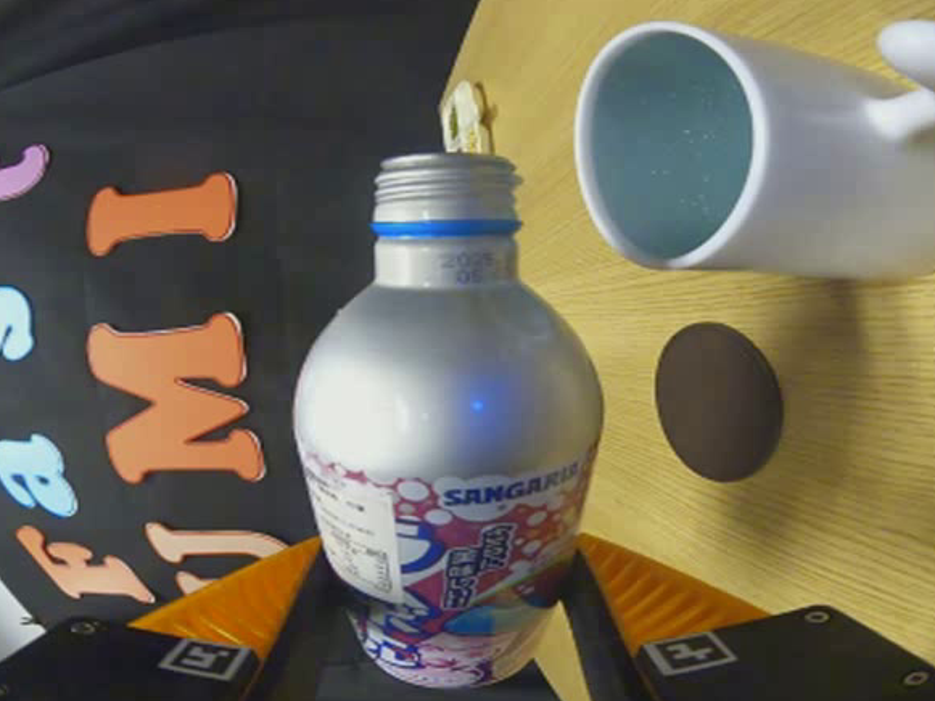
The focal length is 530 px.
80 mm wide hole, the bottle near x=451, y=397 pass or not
yes
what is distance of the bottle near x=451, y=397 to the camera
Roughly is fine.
Depth: 8 cm.
